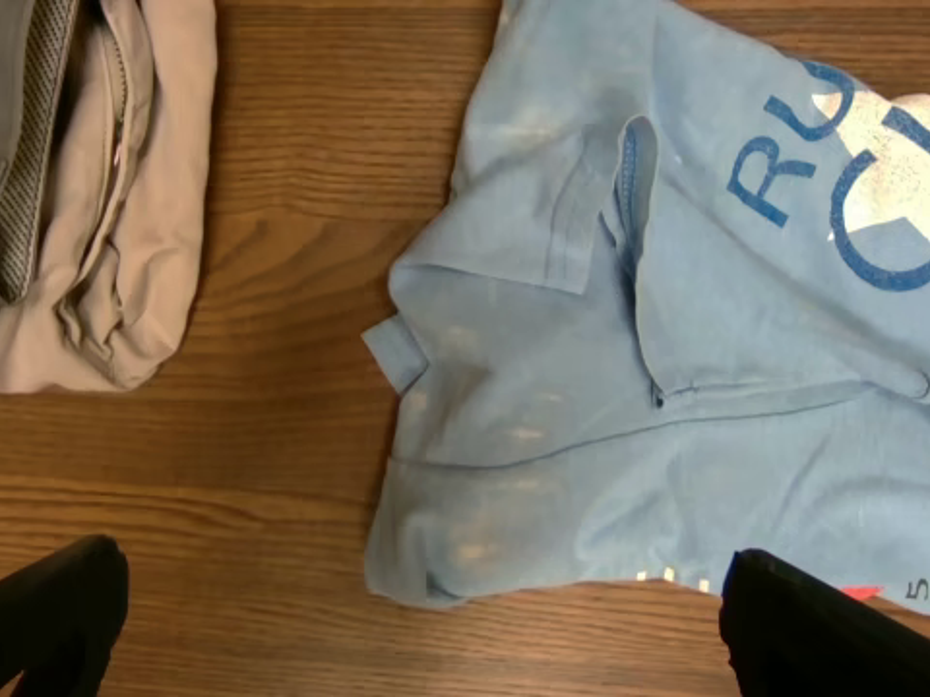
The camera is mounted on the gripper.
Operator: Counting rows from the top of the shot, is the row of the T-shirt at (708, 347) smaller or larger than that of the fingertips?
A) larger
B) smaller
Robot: B
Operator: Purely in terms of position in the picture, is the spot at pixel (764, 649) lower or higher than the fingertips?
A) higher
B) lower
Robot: B
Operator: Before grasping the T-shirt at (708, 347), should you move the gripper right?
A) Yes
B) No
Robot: A
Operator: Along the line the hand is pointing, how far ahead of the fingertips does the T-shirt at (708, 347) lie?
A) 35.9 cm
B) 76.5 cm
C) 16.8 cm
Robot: C
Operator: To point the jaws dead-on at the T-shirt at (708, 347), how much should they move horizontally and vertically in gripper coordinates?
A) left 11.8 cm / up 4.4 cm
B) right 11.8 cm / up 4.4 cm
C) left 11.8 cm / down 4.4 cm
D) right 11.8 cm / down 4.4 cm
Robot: D
